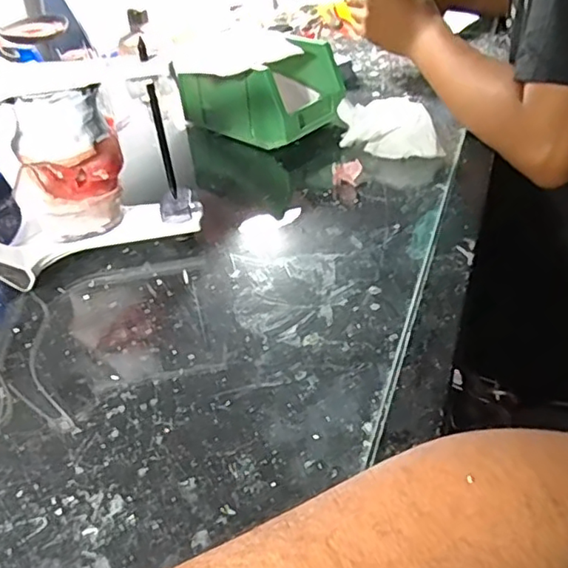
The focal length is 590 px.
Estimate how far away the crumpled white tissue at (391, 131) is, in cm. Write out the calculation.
Edges: (339, 143), (438, 141)
Real span ≈ 10.0 cm
Apparent span = sqrt((438 - 339)^2 + (143 - 141)^2) = 99 px
Distance from the camera = focal length * real span / apparent span = 590 * 10.0 / 99 = 59.6 cm
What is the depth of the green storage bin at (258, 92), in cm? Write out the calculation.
Edges: (184, 114), (342, 78)
Real span ≈ 17.7 cm
Apparent span = sqrt((342 - 184)^2 + (114 - 78)^2) = 162 px
Distance from the camera = focal length * real span / apparent span = 590 * 17.7 / 162 = 64.5 cm
